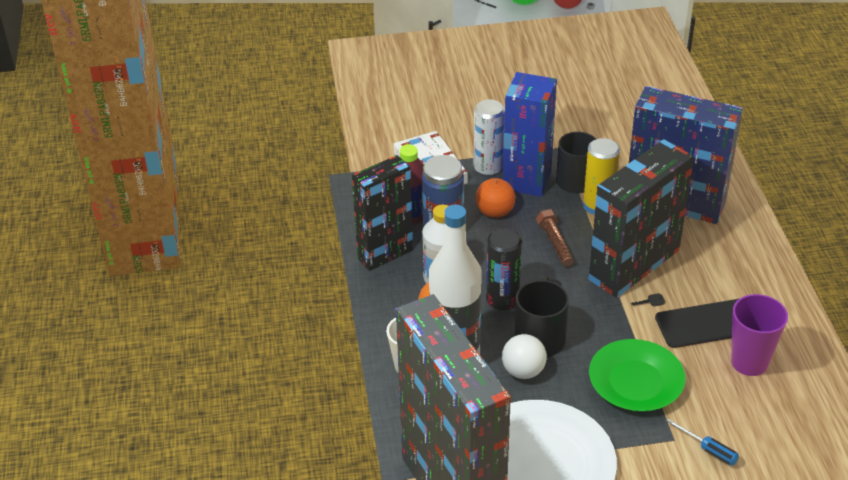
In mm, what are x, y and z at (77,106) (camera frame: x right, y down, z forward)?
(-807, -311, 3088)

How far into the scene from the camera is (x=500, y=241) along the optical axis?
6.684 ft

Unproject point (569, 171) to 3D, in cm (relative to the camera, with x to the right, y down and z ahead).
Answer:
(25.2, -11.9, 229.4)

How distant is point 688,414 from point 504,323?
0.323 m

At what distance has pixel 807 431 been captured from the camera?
1.926 meters

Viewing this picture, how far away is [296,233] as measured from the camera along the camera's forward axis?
3572mm

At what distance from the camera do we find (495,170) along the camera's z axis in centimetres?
235.3

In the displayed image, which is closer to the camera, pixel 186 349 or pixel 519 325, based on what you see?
pixel 519 325

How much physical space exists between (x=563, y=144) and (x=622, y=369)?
1.571 feet

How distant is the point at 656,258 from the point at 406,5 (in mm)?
1320

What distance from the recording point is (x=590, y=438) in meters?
1.908

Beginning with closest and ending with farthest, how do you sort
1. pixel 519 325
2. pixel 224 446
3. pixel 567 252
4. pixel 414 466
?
pixel 414 466 < pixel 519 325 < pixel 567 252 < pixel 224 446

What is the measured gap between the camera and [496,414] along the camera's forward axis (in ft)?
5.212

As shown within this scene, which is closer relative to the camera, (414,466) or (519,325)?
(414,466)

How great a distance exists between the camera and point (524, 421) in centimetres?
193.6

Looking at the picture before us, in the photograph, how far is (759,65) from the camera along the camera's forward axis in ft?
13.466

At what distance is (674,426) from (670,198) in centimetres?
37.1
